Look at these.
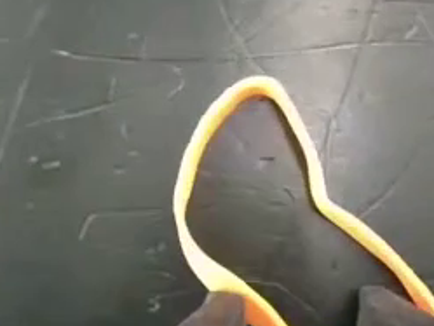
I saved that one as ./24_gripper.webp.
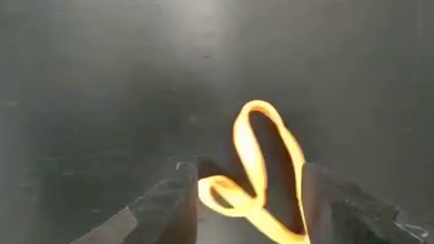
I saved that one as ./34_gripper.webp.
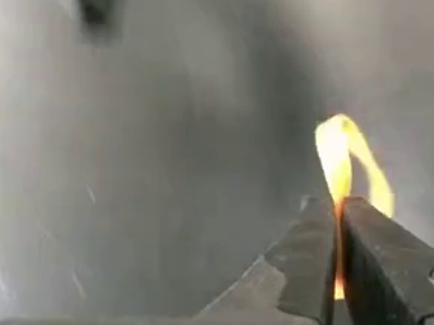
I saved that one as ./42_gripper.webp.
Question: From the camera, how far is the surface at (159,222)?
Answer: 217 millimeters

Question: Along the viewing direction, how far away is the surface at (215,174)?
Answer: 216 millimeters

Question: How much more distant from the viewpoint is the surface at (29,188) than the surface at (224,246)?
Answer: 32 millimeters

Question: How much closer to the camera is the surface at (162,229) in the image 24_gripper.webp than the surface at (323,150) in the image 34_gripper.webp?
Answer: 44 millimeters

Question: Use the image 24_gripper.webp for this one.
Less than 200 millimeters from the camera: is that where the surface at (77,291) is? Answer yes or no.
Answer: yes

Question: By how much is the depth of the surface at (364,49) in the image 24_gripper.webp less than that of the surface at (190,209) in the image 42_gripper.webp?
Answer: 115 millimeters

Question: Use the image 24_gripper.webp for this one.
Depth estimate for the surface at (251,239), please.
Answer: 97 millimeters

